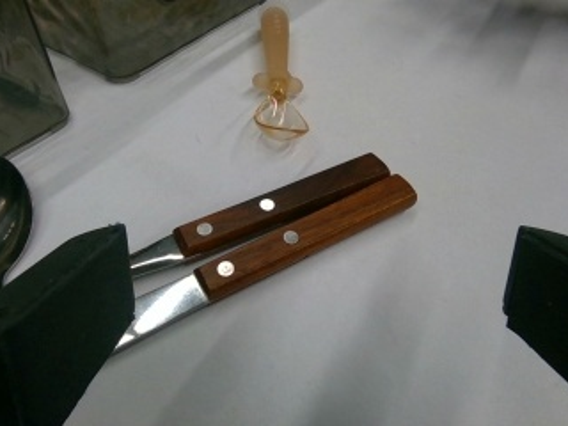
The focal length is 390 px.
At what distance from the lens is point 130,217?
6.16 inches

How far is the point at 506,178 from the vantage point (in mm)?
196

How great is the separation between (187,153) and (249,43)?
0.11 m

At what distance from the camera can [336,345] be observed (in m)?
0.13

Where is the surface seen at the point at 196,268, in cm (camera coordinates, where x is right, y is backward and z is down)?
(-3.1, -13.6, 2.0)

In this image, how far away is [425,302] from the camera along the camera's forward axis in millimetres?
147

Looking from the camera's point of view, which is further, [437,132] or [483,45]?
[483,45]

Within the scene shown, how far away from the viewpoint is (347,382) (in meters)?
0.13

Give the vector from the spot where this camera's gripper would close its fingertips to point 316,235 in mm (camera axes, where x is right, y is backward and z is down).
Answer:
(3, -35, 1)

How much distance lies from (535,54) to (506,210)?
0.572 feet

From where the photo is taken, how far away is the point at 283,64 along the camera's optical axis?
219mm

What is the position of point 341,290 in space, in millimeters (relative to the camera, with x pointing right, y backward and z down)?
(22, -147, 29)

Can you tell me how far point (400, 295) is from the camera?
14.8cm

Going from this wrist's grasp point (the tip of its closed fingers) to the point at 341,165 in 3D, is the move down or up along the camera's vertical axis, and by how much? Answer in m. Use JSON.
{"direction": "up", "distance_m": 0.029}

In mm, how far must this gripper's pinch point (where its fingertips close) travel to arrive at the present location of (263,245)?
35

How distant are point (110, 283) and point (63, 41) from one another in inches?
7.52

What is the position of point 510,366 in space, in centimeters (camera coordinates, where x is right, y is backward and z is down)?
(8.0, -13.6, 5.4)

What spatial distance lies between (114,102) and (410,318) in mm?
176

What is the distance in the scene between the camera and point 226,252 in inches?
5.86

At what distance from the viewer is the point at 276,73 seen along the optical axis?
0.700ft

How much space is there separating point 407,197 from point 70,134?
0.16 meters

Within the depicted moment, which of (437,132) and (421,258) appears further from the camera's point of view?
(437,132)

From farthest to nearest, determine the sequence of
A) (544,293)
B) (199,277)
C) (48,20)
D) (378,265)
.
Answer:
1. (48,20)
2. (378,265)
3. (199,277)
4. (544,293)

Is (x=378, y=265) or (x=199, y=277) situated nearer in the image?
(x=199, y=277)

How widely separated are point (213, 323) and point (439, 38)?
0.27m

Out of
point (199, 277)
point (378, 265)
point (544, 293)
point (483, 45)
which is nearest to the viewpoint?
point (544, 293)

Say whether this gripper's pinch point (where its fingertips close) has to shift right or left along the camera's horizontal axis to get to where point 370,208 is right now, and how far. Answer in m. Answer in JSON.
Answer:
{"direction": "right", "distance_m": 0.026}
